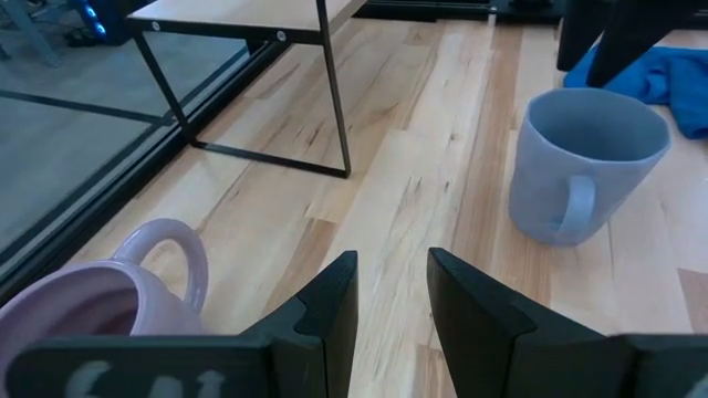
Q1. Would a robot be mistaken if it reported that the grey-blue mug seen at (x=593, y=144) appears right of the lilac mug seen at (x=102, y=297) in the camera image?
A1. no

Q2. If a tag for the gripper must sit beside it facing the grey-blue mug seen at (x=593, y=144), should it go on the gripper's left or right side?
A2. right

Q3. In this photo, which way should my eyes move to go from the lilac mug seen at (x=102, y=297) to the handle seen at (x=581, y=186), right or left?
A3. right

Q4. Scanning the gripper left-to-right across the camera view, does it line up with the handle before or after crossing where it is now?
A4. after

